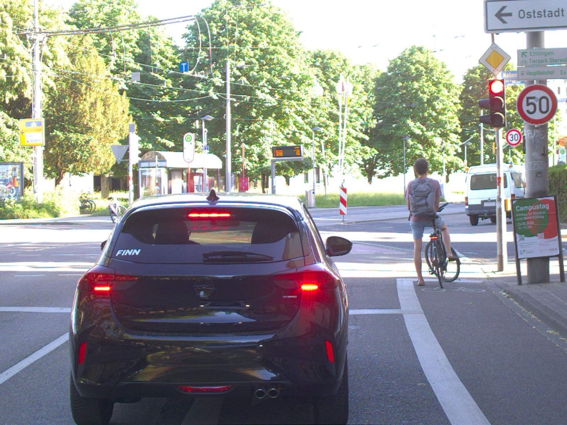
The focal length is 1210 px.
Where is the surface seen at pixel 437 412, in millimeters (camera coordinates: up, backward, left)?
(-1343, -8192, -1035)

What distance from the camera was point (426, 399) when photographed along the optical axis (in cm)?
863

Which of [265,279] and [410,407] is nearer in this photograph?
[265,279]

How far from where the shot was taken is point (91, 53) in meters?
63.4

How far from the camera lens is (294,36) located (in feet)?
248

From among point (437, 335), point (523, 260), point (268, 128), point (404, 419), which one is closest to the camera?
point (404, 419)

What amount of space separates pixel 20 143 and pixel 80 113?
3.84m

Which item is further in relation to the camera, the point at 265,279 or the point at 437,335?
the point at 437,335

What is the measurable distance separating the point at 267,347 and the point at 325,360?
455mm

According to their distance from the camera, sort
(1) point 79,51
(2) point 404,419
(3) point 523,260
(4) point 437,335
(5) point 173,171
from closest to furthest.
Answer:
(2) point 404,419, (4) point 437,335, (3) point 523,260, (5) point 173,171, (1) point 79,51

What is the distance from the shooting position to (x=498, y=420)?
7.85m

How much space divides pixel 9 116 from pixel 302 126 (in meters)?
24.2

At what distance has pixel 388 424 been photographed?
774 cm

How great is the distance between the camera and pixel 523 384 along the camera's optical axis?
9227mm

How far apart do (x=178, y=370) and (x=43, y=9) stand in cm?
5720

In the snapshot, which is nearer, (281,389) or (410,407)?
(281,389)

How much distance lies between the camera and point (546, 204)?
1524 inches

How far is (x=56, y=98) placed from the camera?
6251cm

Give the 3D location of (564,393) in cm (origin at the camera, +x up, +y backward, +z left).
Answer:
(-131, -884, -205)

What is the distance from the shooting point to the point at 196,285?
699 centimetres

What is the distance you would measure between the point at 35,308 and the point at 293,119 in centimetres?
6554

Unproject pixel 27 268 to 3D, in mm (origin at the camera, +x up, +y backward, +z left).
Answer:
(-969, -21061, 4445)

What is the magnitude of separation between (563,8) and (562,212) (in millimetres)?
21397
